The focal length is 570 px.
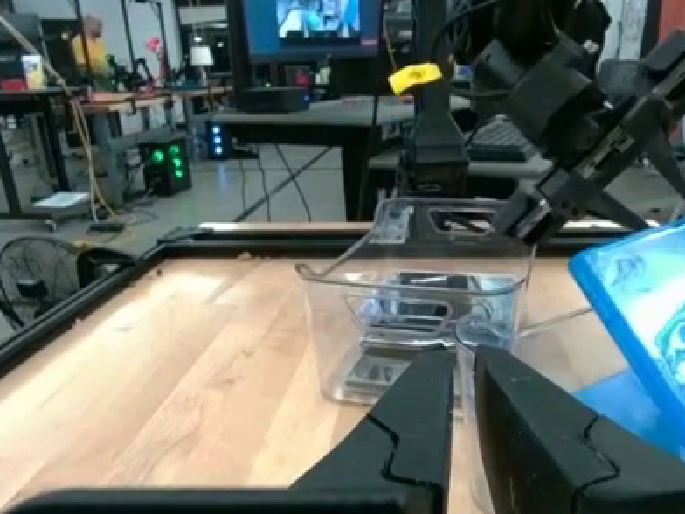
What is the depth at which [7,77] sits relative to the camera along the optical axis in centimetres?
379.6

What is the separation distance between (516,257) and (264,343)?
0.251 m

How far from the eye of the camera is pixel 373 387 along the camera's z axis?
0.440m

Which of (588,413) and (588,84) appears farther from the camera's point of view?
(588,84)

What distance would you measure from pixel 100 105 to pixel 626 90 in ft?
13.146

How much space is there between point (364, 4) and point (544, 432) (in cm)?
162.6

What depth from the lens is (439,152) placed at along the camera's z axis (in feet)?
2.236

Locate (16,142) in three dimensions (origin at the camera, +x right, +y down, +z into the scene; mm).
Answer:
(-2280, -806, 4248)

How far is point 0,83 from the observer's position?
12.348 ft

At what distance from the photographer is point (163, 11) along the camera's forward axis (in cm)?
502.2

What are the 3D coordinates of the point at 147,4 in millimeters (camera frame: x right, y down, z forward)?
(-1609, -2109, 4928)

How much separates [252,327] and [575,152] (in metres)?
0.359

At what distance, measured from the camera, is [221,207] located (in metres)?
3.975

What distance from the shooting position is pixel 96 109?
3.862m

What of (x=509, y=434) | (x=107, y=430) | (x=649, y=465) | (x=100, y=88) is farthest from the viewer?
(x=100, y=88)

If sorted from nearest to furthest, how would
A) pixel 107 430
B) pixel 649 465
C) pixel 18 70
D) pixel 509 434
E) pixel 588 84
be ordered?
pixel 649 465 < pixel 509 434 < pixel 588 84 < pixel 107 430 < pixel 18 70

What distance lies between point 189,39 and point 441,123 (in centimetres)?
494.1

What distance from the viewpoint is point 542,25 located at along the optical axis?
384mm

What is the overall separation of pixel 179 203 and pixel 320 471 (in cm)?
429.0

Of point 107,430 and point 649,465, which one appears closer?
point 649,465

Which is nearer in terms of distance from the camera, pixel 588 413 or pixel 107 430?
pixel 588 413

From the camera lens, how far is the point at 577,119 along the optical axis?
37.0cm

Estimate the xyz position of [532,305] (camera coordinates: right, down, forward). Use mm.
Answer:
(204, 52, 587)
